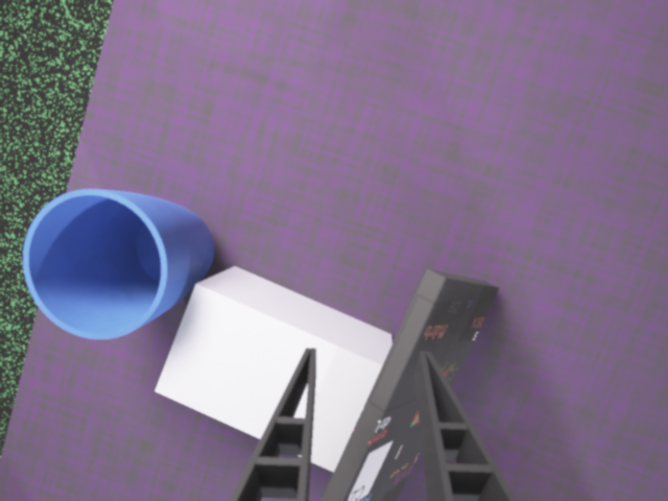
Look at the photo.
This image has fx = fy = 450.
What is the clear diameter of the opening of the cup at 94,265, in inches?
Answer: 2.3 inches
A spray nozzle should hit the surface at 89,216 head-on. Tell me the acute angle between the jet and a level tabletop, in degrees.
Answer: 4°
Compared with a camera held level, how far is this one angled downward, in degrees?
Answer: 82°
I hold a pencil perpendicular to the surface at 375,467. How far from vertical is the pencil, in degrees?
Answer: 59°
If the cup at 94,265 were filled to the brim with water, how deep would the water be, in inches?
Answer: 2.8 inches
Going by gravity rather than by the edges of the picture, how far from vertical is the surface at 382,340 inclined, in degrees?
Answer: 0°
